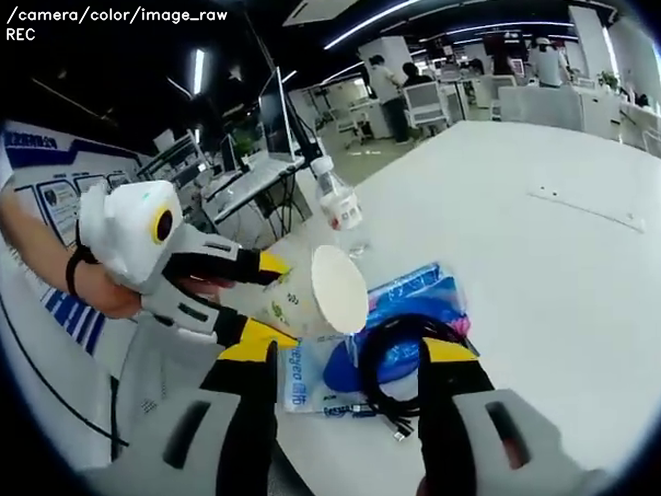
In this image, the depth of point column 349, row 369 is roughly 23 cm.
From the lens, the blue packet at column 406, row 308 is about 24 cm away.
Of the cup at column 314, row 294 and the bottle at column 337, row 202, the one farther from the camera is the bottle.
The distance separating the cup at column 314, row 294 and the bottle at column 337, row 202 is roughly 22 cm.
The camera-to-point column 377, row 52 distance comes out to 334 cm.
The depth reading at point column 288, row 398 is 22 cm.
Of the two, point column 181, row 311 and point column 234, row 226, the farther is point column 234, row 226.
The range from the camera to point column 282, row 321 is 17 cm.
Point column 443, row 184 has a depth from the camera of 48 cm.
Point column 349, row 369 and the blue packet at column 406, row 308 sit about 9 cm from each other.
